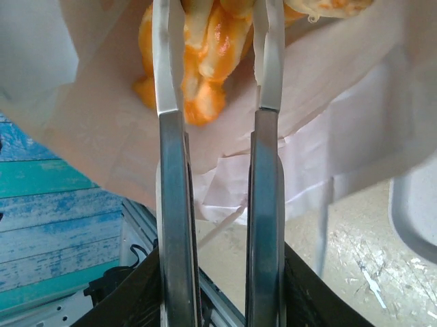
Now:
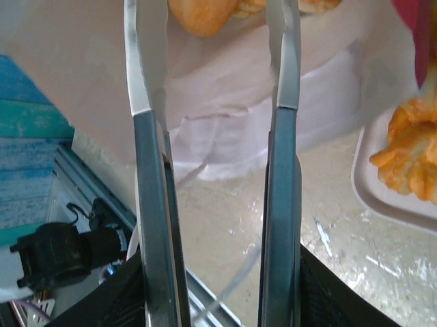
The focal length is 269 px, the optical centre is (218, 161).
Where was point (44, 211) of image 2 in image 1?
[118, 249]
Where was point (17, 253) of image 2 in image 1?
[89, 296]
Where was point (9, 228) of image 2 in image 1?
[91, 267]
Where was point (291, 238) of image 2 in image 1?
on the gripper
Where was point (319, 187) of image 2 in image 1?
[359, 228]
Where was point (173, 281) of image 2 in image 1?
on the gripper
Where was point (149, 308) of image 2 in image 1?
on the gripper
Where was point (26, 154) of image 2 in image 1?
[98, 201]
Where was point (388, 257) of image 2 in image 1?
out of view
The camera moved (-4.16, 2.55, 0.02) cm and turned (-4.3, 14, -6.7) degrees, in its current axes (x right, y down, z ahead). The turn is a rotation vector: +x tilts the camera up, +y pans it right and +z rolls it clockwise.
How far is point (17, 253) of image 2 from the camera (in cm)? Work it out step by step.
Match in image 1: (89, 296)
Lens distortion: small
With the camera's turn undone = (89, 296) rotated by (4.3, -14, 6.7) degrees = (-15, 270)
Disparity in x = -15 − 17 = -32 px
Pixels from centre = -15 − 218 = -233 px
Depth = (focal length × move right − pixels from centre × move ahead) ÷ disparity = (269 × (-4.16) − (-233) × 0.02) ÷ (-32) = (-1119.04 − (-4.66)) ÷ (-32) = -1114.38 ÷ (-32) = 34.8 cm
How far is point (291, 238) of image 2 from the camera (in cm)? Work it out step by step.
Match in image 1: it moves with the camera, so can't triangulate
Estimated depth ≈ 7.1 cm
